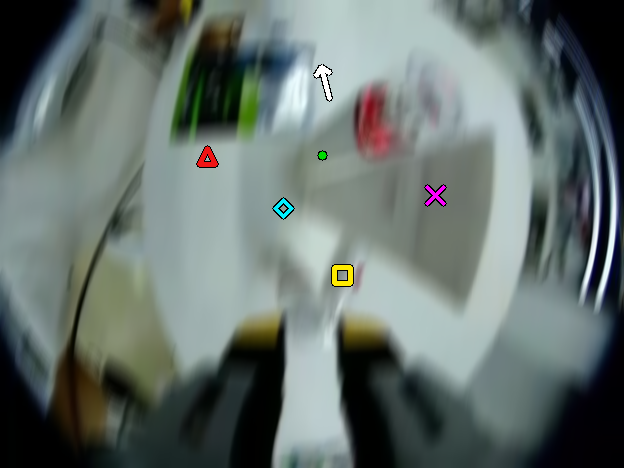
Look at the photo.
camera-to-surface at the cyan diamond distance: 8.5 inches
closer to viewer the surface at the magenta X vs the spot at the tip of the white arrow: the surface at the magenta X
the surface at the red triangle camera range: 7.2 inches
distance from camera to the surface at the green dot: 6.1 inches
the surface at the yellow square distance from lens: 8.8 inches
